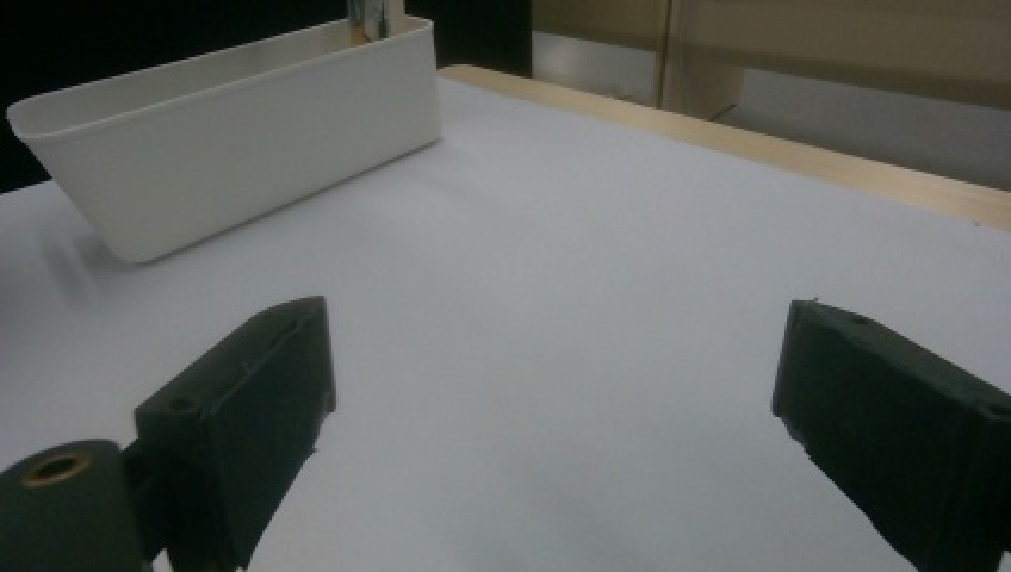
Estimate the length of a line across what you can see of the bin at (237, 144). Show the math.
Real size ≈ 26.1 cm
Edge pixels: (59, 187), (436, 83)
Apparent size = √((436 - 59)² + (187 - 83)²) = 391 px
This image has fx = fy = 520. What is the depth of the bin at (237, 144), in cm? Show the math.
Depth = focal length × real size / apparent size = 520 × 26.1 / 391 = 34.7 cm
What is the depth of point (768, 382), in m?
0.229
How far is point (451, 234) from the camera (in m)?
0.342
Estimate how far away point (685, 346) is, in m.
0.250
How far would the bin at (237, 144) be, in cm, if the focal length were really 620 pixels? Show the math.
Depth = focal length × real size / apparent size = 620 × 26.1 / 391 = 41.4 cm
